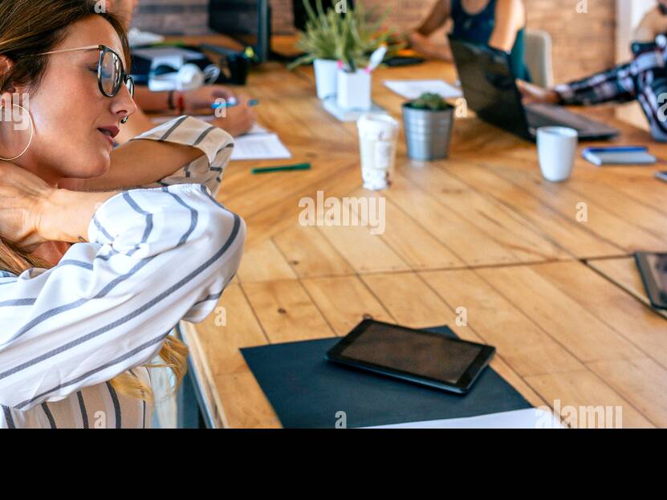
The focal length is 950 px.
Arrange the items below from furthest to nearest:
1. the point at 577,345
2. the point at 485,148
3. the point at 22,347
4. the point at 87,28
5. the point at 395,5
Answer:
the point at 395,5
the point at 485,148
the point at 577,345
the point at 87,28
the point at 22,347

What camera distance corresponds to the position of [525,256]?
1.68m

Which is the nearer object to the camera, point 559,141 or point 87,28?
point 87,28

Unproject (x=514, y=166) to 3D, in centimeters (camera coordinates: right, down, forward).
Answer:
(44, -20, 228)

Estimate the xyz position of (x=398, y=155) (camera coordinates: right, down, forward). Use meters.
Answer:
(0.16, -0.24, 2.40)

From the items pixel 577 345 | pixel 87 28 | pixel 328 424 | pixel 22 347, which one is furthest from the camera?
pixel 577 345

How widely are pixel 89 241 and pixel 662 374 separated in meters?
0.78

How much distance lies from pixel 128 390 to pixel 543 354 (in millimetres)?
581

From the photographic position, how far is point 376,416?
112cm

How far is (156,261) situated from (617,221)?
1.32 m

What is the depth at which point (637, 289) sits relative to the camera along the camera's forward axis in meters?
1.52

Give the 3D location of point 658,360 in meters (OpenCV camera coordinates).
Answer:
(0.44, 0.15, 1.27)

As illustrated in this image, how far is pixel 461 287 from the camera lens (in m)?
1.53

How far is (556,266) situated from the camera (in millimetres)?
1628

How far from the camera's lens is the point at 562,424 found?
3.67ft

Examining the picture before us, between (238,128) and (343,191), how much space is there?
582 millimetres

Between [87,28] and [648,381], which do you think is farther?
[648,381]

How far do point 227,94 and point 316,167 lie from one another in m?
0.58

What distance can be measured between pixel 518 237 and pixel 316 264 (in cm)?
40

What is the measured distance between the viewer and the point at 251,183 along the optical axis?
7.03 feet

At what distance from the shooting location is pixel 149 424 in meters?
1.17

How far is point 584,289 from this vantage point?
4.99ft

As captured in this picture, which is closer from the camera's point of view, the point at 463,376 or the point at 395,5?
the point at 463,376
